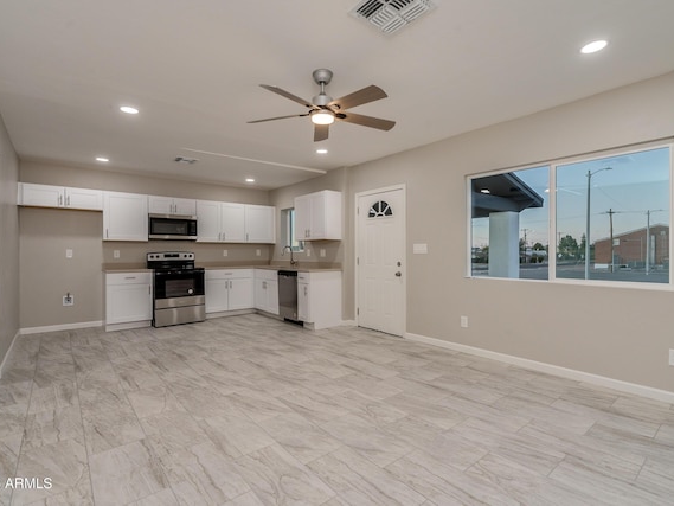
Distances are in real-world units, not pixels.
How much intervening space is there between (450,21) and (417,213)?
8.73 feet

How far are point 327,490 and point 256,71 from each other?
9.47 ft

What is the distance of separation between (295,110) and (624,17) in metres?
2.59

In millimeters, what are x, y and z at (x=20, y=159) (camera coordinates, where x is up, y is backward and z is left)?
(1368, -5165, 4614)

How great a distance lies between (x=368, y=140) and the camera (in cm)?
431

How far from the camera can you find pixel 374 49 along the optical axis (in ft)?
7.92

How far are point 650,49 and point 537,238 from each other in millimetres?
1776

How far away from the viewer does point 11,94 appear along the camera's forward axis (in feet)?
10.4

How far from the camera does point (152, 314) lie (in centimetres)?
568

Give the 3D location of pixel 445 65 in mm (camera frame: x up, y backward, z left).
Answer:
(1432, -2607, -836)

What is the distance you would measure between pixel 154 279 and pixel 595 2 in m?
6.01

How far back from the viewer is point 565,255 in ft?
11.0

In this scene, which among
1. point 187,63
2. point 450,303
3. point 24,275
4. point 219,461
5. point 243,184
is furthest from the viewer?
point 243,184

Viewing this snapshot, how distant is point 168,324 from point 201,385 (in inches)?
115

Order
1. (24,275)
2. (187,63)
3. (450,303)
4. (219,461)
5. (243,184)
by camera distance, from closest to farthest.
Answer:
(219,461), (187,63), (450,303), (24,275), (243,184)

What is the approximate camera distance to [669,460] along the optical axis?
1.96 m

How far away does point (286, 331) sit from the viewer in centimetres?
537

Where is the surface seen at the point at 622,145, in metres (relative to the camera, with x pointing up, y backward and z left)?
(0.94, -2.91, -2.48)

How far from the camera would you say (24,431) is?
239 centimetres

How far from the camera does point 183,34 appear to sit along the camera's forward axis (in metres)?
2.31

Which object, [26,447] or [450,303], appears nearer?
[26,447]

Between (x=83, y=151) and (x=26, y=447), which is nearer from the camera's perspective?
(x=26, y=447)

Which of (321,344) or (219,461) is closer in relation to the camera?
(219,461)
